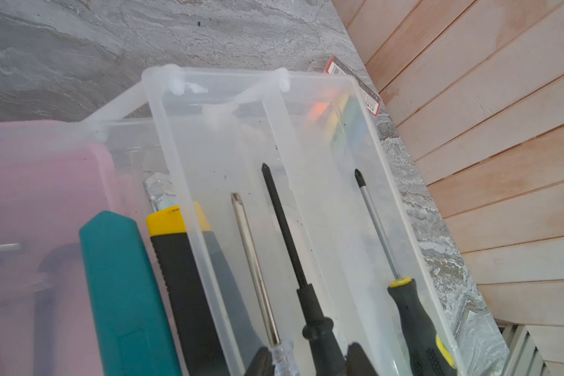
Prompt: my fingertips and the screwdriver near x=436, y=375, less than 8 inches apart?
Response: Yep.

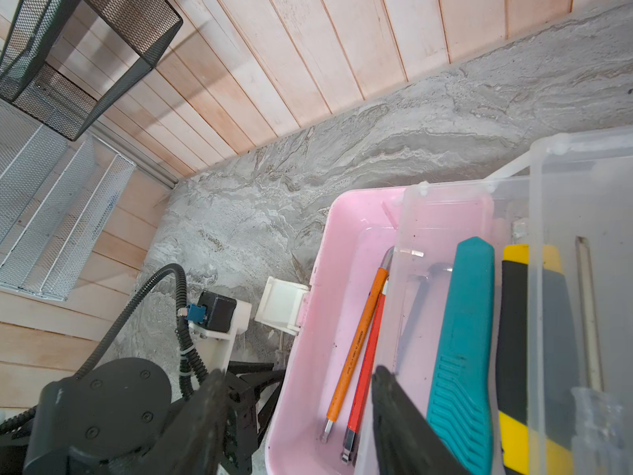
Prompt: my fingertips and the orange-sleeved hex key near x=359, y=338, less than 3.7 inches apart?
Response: Nope.

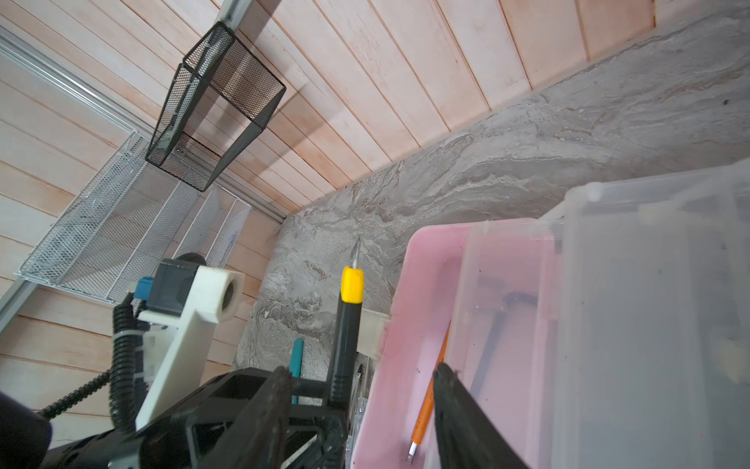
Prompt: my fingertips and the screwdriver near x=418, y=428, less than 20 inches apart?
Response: Yep.

